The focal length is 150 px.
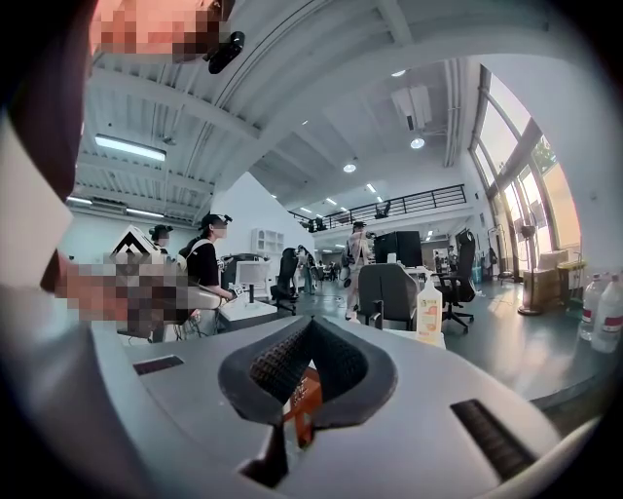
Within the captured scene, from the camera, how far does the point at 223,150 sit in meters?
1.912

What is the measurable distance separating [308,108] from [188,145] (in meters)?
1.931

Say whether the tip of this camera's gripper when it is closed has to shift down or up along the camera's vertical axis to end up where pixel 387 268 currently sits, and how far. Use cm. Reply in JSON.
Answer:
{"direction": "down", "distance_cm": 12.3}

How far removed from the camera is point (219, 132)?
1534 millimetres

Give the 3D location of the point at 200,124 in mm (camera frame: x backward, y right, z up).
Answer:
(-1309, -1443, 1548)

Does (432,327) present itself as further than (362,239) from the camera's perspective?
No

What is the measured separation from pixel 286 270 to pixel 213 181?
257.5 cm

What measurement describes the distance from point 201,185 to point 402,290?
12.800 feet

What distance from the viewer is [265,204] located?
4296 mm

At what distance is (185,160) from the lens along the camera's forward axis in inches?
75.92

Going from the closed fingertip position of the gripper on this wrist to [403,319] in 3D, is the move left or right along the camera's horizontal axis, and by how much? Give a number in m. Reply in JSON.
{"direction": "right", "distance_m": 0.663}

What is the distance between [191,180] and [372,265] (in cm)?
371.0

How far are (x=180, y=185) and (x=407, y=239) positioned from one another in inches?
166.01

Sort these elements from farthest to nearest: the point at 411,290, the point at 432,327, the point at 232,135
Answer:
1. the point at 232,135
2. the point at 411,290
3. the point at 432,327

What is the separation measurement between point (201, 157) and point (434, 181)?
716.4cm

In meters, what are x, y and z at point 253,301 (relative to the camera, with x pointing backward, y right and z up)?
(-1.368, -0.580, -0.591)

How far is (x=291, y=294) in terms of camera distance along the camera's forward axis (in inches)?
95.02

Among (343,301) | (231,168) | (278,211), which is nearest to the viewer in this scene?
(231,168)

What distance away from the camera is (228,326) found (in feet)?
3.032

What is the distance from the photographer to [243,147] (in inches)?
71.51

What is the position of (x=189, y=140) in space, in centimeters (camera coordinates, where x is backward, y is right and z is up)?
(-153.6, -181.6, 152.8)

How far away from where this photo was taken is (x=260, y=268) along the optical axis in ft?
6.326

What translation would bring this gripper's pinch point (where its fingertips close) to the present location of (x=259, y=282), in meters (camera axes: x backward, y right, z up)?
(-1.840, -0.713, -0.491)

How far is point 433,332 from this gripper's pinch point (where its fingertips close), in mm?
677

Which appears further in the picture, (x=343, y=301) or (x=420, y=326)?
(x=343, y=301)

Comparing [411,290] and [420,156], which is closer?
[411,290]

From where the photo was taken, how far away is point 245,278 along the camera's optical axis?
1799 millimetres
